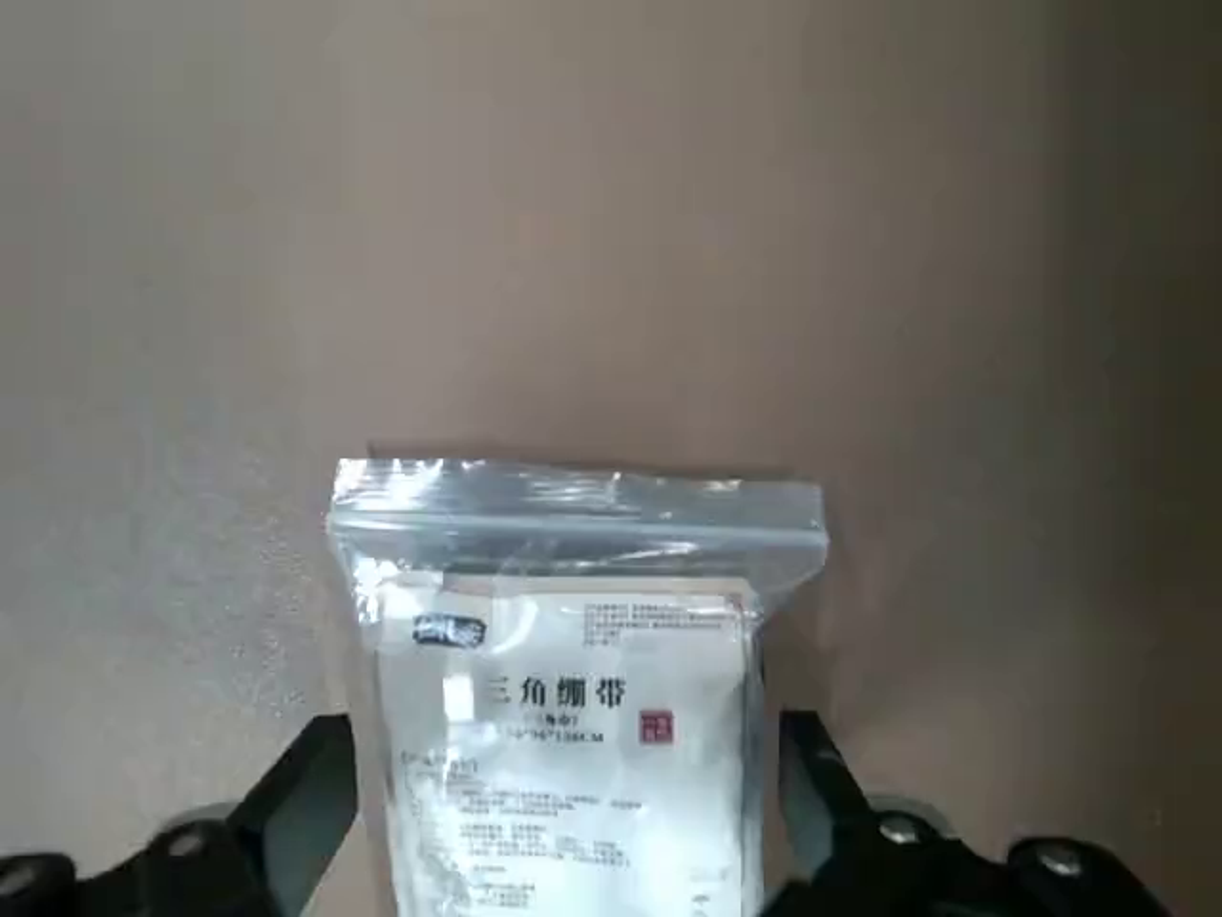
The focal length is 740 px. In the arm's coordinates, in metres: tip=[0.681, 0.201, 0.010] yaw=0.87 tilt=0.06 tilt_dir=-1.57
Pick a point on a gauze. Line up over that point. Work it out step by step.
Gauze: at (575, 709)
Where the gripper would land: (573, 720)
Offset right in the image ~ 0.002 m
Offset up in the image ~ 0.013 m
Image right, in the arm's axes = (cos(yaw), sin(yaw)) = (cos(0.87), sin(0.87)) = (0.645, 0.764)
Image up, in the arm's axes = (-sin(yaw), cos(yaw)) = (-0.764, 0.645)
Move = offset right * image right + offset up * image up = 0.002 * (0.645, 0.764) + 0.013 * (-0.764, 0.645) = (-0.009, 0.010) m
Goal = tip + move = (0.681, 0.201) + (-0.009, 0.010) = (0.672, 0.211) m
Length of the move = sqrt((-0.009)**2 + 0.010**2) = 0.013 m
Lined up already (within 0.02 m)? 0.013 < 0.02, so yes
